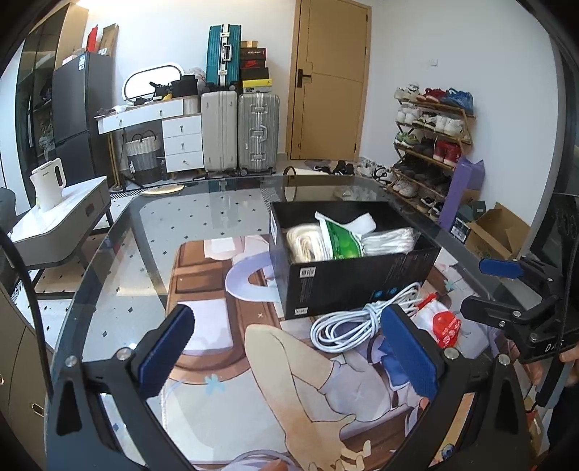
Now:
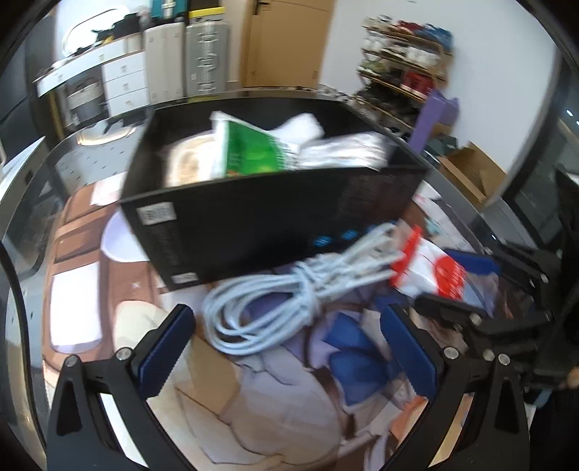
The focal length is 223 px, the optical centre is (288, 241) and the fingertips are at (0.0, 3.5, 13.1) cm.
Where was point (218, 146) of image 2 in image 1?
[324, 238]
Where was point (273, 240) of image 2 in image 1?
[353, 292]
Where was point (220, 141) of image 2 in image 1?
[327, 235]
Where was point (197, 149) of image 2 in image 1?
[305, 235]
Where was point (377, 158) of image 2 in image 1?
[408, 246]
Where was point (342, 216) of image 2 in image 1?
[390, 279]
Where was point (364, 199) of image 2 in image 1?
[402, 270]
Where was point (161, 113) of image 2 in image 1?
[277, 206]
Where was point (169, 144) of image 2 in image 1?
[286, 228]
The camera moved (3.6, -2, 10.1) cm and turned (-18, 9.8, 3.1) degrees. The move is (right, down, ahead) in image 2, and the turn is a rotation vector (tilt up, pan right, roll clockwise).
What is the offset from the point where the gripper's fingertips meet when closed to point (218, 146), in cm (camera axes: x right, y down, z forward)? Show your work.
Same point in image 1: (324, 238)
Lens distortion: too large to triangulate
Depth ≈ 11.1 cm
Right of the camera ≈ -3.9 cm
Down from the camera ≈ -5.2 cm
From the fingertips = (right, down, depth) - fingertips = (-3.9, -5.2, 11.1) - (0.0, 3.5, 13.1) = (-3.9, -8.7, -2.0) cm
Between the fingers? no
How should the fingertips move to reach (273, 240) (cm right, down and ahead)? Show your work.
Same point in image 1: (353, 292)
Lens distortion: too large to triangulate
Depth ≈ 11.7 cm
Right of the camera = (x - centre x) · depth / focal length = (273 - 288) · 11.7 / 223 = -0.8 cm
Down from the camera = (y - centre y) · depth / focal length = (240 - 241) · 11.7 / 223 = -0.1 cm
From the fingertips = (right, down, depth) - fingertips = (-0.8, -0.1, 11.7) - (0.0, 3.5, 13.1) = (-0.8, -3.6, -1.4) cm
Between the fingers? no
